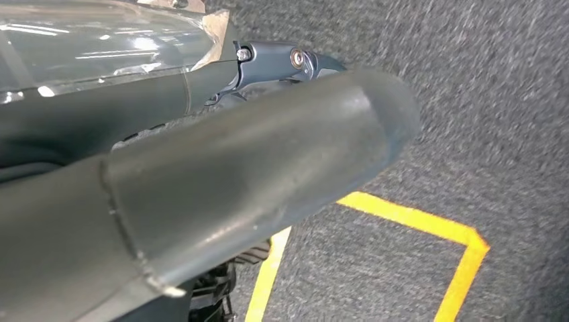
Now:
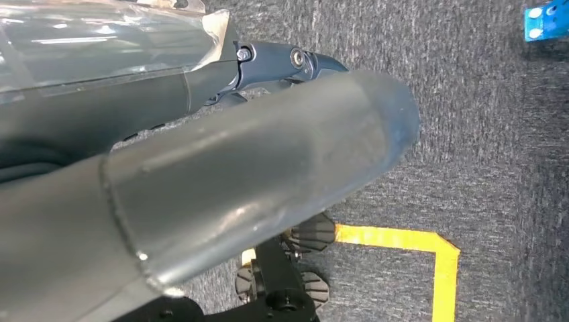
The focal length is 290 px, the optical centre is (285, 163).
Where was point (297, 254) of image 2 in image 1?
hidden
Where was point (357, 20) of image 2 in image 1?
out of view
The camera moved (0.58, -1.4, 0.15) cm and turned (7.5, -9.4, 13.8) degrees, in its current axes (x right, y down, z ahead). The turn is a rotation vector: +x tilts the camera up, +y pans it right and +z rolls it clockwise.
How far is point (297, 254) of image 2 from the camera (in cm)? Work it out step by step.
Same point in image 1: hidden, so can't triangulate
Estimated depth ≈ 26.4 cm
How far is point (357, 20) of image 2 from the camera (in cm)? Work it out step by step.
Same point in image 1: out of view, so can't triangulate
Estimated depth ≈ 22.2 cm
